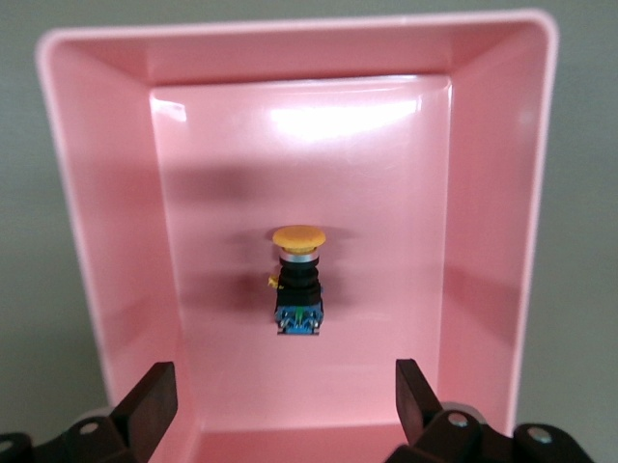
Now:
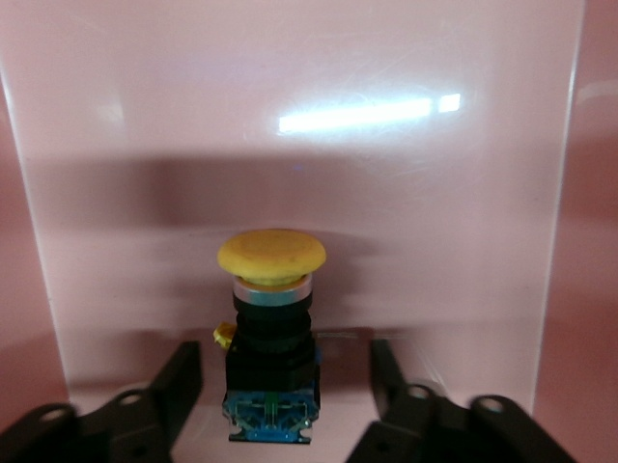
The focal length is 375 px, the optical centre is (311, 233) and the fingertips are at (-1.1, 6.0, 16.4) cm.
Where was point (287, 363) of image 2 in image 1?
[307, 291]
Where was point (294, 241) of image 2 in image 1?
[310, 231]
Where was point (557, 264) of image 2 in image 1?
[448, 244]
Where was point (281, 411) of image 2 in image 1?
[304, 317]
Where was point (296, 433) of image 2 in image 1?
[312, 329]
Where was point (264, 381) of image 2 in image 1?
[295, 301]
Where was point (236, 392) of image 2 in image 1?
[281, 307]
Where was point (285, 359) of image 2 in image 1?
[306, 289]
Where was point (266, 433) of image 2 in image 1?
[296, 329]
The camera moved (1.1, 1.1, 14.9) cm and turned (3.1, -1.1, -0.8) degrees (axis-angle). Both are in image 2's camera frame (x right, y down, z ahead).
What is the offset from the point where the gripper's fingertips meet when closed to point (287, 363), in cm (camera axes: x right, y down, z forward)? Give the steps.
Match in image 1: (307, 291)
Lens distortion: small
With the camera's turn undone = (307, 291) rotated by (-3.1, 1.1, 0.8) degrees = (313, 312)
Parallax in y = 312 − 363 = -51 px
Pixels from centre = 312 − 233 = 79 px
Depth = (focal length × move down − pixels from centre × move ahead) ÷ parallax = (375 × 1.1 − 79 × 14.9) ÷ (-51) = (412.5 − 1177.1) ÷ (-51) = -764.6 ÷ (-51) = 15.0 cm
Right of the camera = (x − centre x) × depth ÷ focal length = (287 − 311) × 15.0 ÷ 375 = -1.0 cm
Down from the camera = (y − centre y) × depth ÷ focal length = (363 − 233) × 15.0 ÷ 375 = 5.2 cm
Offset = (right, down, depth) − fingertips = (-1.0, 5.2, 15.0) − (-1.1, 6.0, 16.4) = (0.1, -0.8, -1.4) cm
Would closing now pinch that exact spot? yes
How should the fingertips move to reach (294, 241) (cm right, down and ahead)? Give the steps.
Match in image 1: (310, 231)
Lens distortion: small
With the camera's turn undone = (310, 231) rotated by (-3.1, 1.1, 0.8) degrees = (317, 251)
Parallax in x = 317 − 294 = 23 px
Pixels from centre = 317 − 311 = 6 px
Depth = (focal length × move right − pixels from centre × move ahead) ÷ parallax = (375 × 1.1 − 6 × 14.9) ÷ 23 = (412.5 − 89.4) ÷ 23 = 323.1 ÷ 23 = 14.0 cm
Right of the camera = (x − centre x) × depth ÷ focal length = (294 − 311) × 14.0 ÷ 375 = -0.6 cm
Down from the camera = (y − centre y) × depth ÷ focal length = (241 − 233) × 14.0 ÷ 375 = 0.3 cm
Offset = (right, down, depth) − fingertips = (-0.6, 0.3, 14.0) − (-1.1, 6.0, 16.4) = (0.5, -5.7, -2.4) cm
Would closing now pinch that exact spot? no
